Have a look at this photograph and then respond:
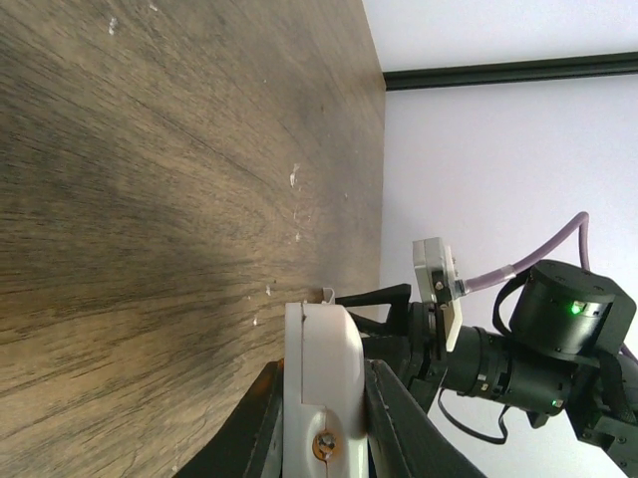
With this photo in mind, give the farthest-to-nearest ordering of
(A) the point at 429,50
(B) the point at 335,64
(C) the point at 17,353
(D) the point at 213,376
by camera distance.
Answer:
(A) the point at 429,50
(B) the point at 335,64
(D) the point at 213,376
(C) the point at 17,353

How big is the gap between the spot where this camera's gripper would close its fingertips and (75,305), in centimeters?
7.4

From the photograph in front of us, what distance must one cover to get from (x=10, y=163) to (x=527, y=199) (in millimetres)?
797

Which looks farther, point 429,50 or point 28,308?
point 429,50

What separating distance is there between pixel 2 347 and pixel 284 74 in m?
0.22

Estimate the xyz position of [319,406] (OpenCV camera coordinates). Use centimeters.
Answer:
(-0.1, 3.3, 7.9)

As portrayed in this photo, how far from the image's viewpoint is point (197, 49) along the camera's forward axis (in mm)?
163

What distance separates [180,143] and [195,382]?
10.1 cm

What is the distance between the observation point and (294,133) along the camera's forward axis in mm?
280

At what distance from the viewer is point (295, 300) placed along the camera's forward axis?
29.1 cm

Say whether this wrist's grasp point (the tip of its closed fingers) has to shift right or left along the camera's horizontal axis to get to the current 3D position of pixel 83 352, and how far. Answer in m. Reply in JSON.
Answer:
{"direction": "left", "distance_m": 0.070}

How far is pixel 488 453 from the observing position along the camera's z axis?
28.58 inches

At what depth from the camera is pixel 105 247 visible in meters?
0.12

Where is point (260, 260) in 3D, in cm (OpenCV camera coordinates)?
(-3.7, 1.1, 22.9)

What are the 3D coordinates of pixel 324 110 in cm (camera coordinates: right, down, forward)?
(0.1, -12.1, 35.5)

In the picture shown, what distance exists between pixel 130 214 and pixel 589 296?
305 mm

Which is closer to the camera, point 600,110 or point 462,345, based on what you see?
point 462,345

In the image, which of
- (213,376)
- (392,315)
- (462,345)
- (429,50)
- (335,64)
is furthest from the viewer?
(429,50)

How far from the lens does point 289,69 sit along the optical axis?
0.877 feet

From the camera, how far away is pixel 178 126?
152 millimetres

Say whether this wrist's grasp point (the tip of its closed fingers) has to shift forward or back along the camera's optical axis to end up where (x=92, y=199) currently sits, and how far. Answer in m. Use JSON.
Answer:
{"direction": "forward", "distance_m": 0.019}

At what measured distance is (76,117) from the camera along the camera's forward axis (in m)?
0.11

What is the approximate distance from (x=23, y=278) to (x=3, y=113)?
0.04 m

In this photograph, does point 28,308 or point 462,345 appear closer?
point 28,308

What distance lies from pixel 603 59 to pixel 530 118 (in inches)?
5.97

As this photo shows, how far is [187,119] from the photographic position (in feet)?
0.52

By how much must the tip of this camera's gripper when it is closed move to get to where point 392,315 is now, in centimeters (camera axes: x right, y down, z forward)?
(6.3, 3.3, 26.7)
